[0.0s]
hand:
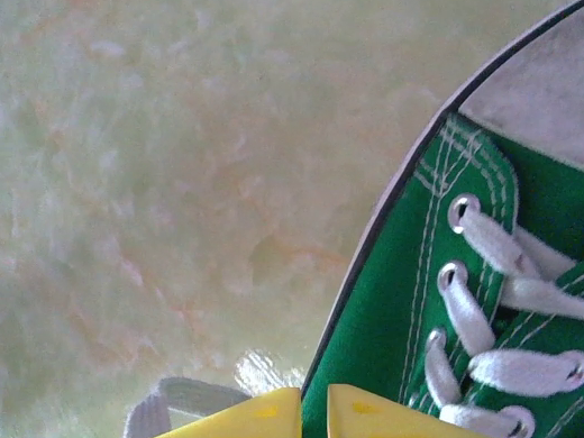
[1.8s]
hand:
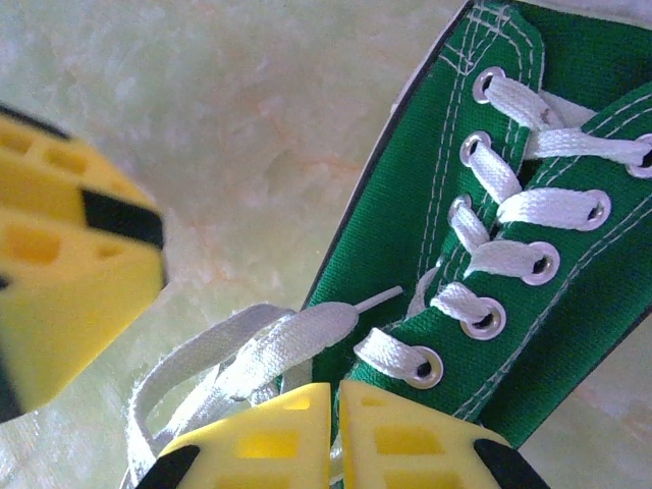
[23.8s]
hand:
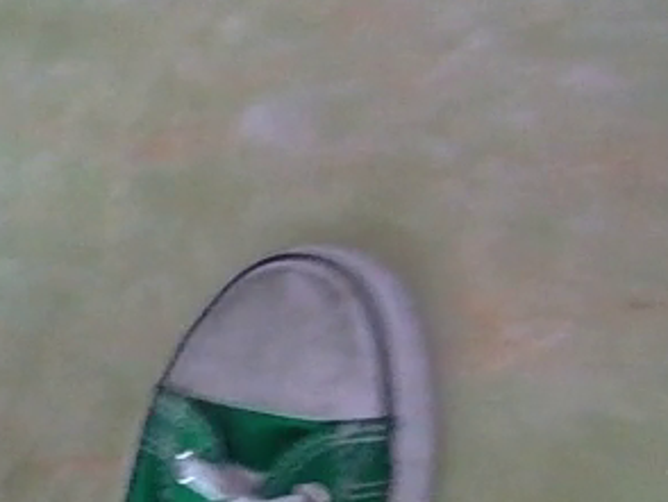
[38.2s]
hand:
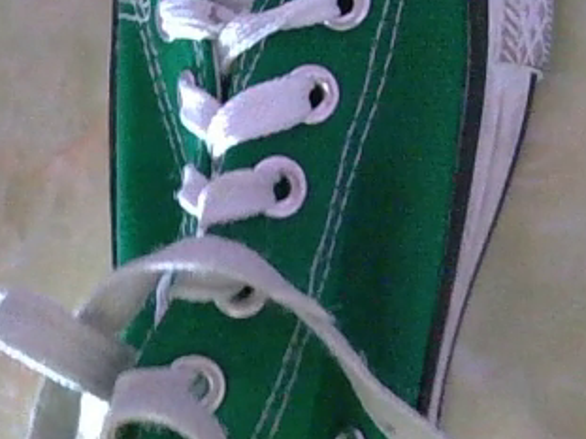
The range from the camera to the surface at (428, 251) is 12.2 centimetres.
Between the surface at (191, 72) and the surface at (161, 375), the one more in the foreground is the surface at (161, 375).
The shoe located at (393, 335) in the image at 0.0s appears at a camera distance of 11.9 centimetres.
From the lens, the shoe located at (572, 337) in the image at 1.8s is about 8.8 centimetres away.
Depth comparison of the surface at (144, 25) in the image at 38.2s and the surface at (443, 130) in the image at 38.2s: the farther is the surface at (144, 25) in the image at 38.2s.
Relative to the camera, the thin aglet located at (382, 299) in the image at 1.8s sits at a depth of 11.3 centimetres.
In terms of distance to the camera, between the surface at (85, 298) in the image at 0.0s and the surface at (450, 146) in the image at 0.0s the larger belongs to the surface at (85, 298) in the image at 0.0s.
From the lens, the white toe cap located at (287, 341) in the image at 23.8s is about 26.0 centimetres away.
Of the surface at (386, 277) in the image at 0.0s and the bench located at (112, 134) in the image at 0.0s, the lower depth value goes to the surface at (386, 277) in the image at 0.0s.
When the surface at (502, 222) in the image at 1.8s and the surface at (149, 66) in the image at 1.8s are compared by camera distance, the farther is the surface at (149, 66) in the image at 1.8s.
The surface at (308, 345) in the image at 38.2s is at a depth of 12.0 centimetres.
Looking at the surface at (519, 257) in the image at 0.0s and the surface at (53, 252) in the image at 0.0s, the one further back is the surface at (53, 252) in the image at 0.0s.
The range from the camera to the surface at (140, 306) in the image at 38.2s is 11.5 centimetres.
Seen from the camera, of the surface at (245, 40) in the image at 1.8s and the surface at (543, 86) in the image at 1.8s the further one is the surface at (245, 40) in the image at 1.8s.
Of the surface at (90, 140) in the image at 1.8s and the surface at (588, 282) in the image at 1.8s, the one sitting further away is the surface at (90, 140) in the image at 1.8s.
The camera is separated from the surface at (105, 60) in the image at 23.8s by 36.4 centimetres.
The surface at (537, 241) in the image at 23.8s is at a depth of 29.4 centimetres.
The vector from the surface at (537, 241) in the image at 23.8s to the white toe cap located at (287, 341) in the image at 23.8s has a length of 9.3 centimetres.
